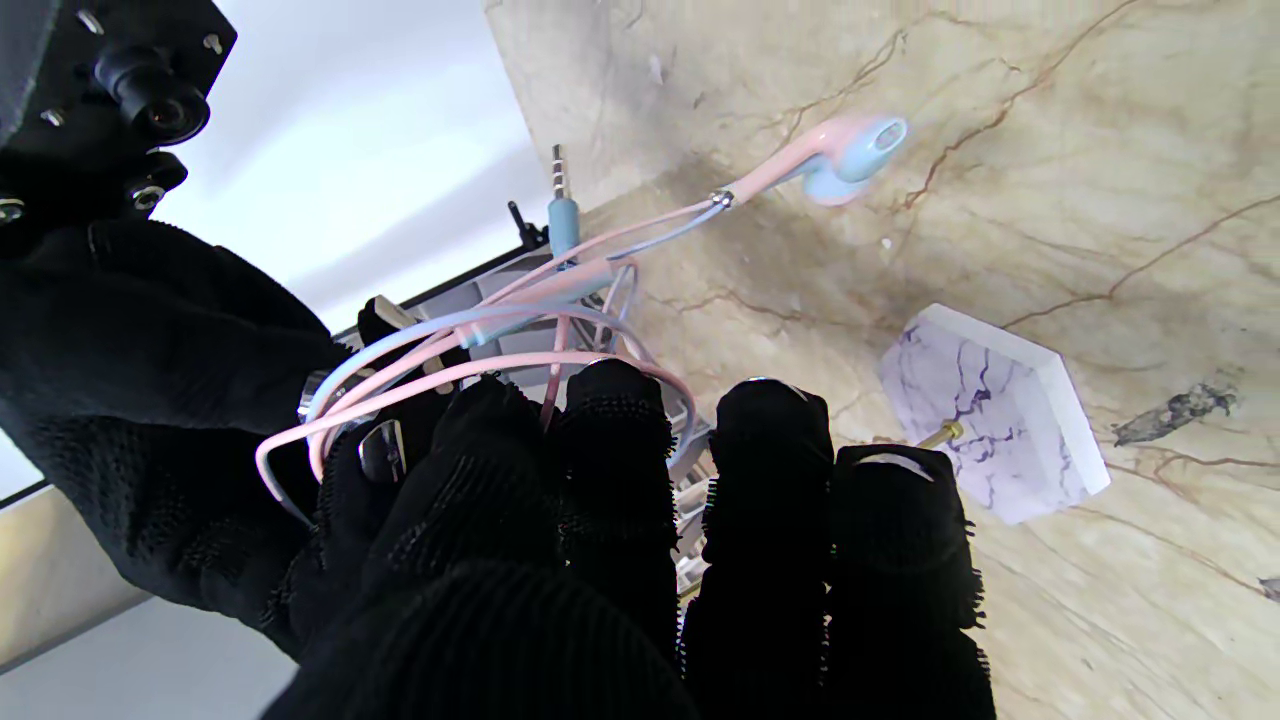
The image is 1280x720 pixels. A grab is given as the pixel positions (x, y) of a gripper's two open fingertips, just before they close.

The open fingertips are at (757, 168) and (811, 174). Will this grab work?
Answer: No

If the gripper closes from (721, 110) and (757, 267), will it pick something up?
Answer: Yes

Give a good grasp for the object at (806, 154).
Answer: [[764, 129], [800, 212]]

